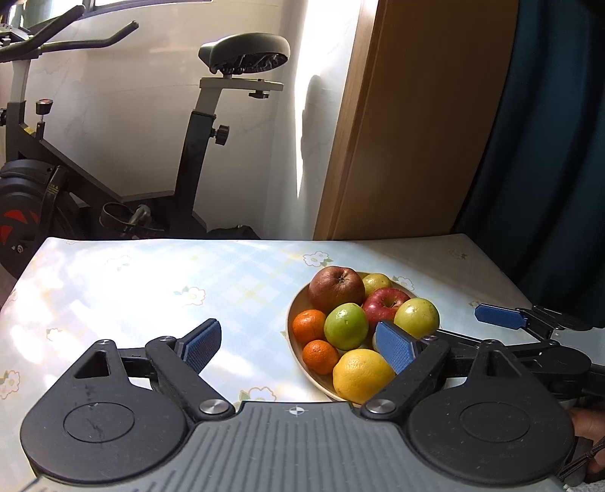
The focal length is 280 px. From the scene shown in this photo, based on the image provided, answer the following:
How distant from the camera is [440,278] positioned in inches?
17.46

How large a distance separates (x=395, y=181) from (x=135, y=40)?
0.918m

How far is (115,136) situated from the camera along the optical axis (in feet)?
2.581

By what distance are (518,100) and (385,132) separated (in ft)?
1.076

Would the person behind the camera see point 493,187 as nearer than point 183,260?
No

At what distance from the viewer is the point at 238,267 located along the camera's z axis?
1.299 ft

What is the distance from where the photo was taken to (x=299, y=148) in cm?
68.1

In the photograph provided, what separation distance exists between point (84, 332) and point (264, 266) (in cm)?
26.5

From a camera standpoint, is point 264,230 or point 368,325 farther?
point 264,230

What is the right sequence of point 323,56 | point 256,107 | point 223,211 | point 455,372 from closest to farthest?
point 455,372, point 323,56, point 256,107, point 223,211

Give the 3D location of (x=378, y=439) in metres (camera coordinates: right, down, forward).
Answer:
(0.017, 0.039, 0.050)

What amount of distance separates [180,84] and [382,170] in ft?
2.455

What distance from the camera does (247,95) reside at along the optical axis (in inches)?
33.11

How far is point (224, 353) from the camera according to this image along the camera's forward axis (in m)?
0.285

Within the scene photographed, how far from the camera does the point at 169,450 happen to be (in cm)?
4.3

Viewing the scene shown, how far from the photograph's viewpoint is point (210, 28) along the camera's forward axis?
0.651 metres

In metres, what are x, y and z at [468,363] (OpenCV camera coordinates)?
(0.060, 0.038, 0.084)
